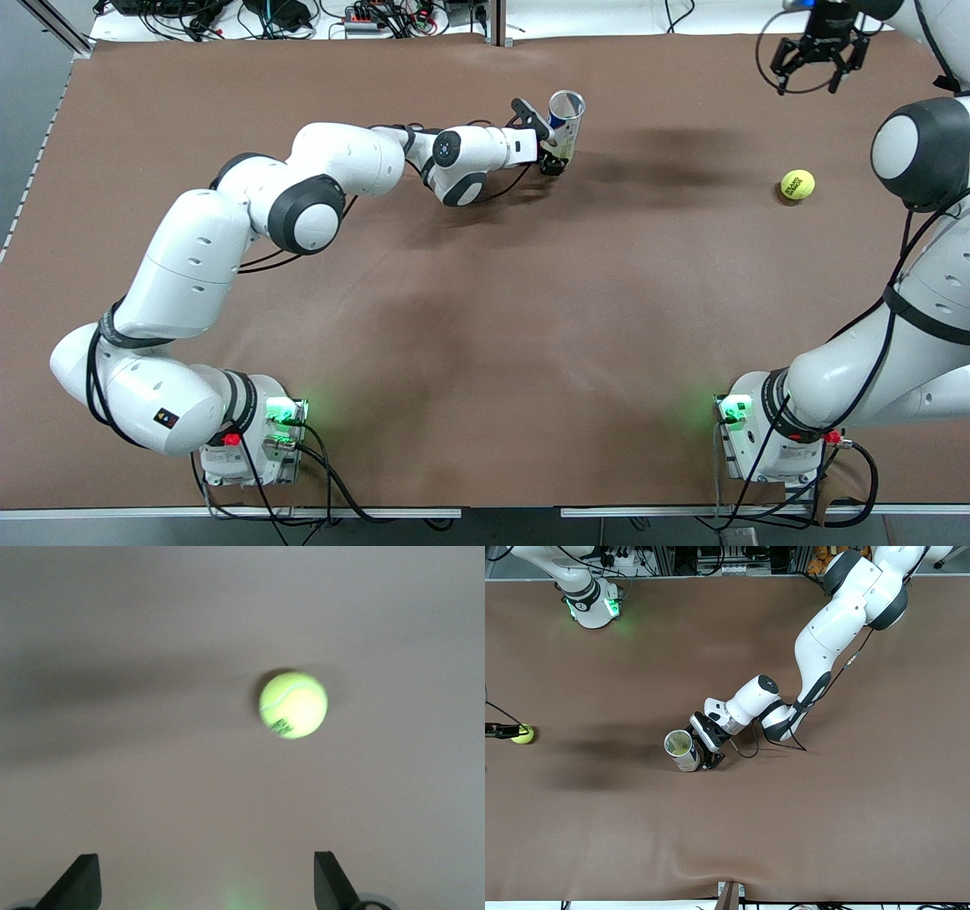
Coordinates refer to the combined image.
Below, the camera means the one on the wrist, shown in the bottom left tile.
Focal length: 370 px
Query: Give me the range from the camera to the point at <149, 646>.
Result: I'd estimate 14.0 inches.
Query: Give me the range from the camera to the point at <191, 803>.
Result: I'd estimate 18.4 inches.
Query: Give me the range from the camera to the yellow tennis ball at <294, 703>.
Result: I'd estimate 13.8 inches.
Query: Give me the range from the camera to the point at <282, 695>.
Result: I'd estimate 13.9 inches.
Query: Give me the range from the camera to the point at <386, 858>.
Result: I'd estimate 23.3 inches.
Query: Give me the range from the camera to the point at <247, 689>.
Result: I'd estimate 15.6 inches.
